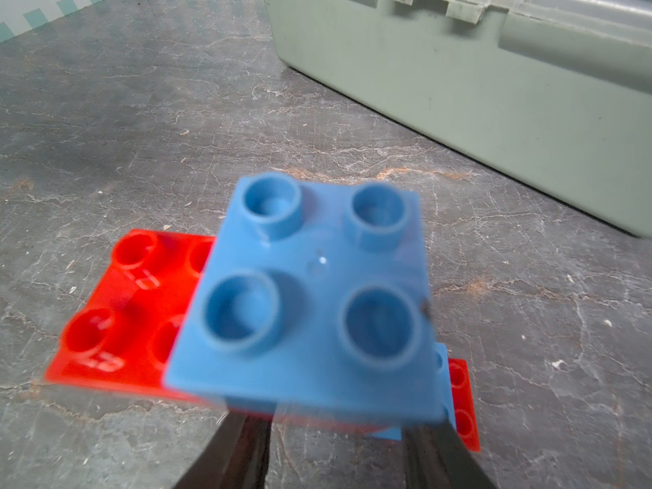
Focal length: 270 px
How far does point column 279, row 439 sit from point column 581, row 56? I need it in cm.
25 centimeters
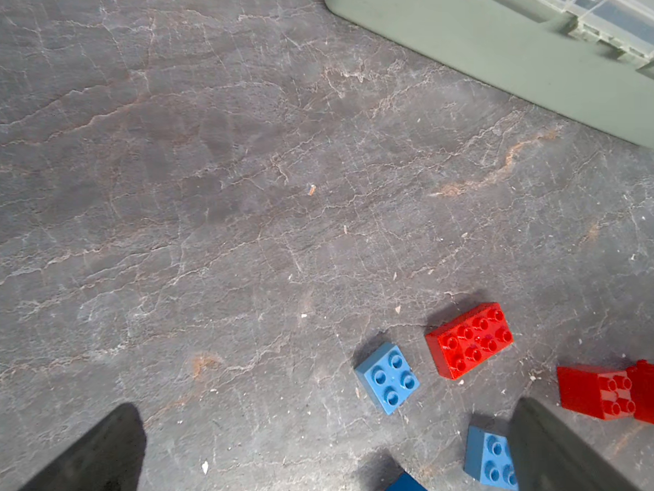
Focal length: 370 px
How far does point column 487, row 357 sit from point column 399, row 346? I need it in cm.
7 centimeters
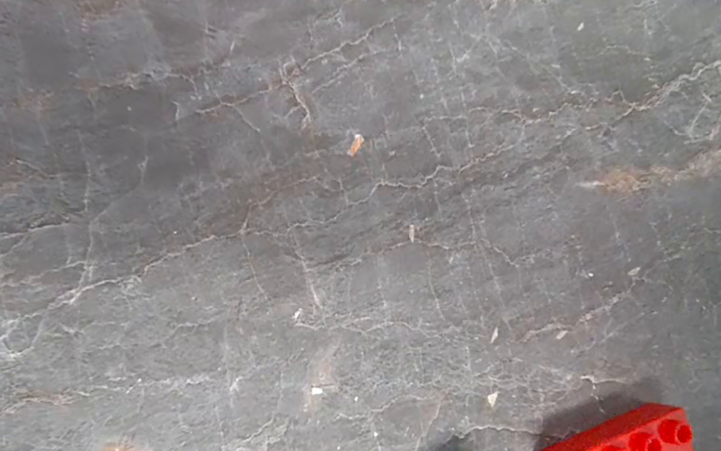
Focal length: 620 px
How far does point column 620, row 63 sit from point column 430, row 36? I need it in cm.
10 centimeters
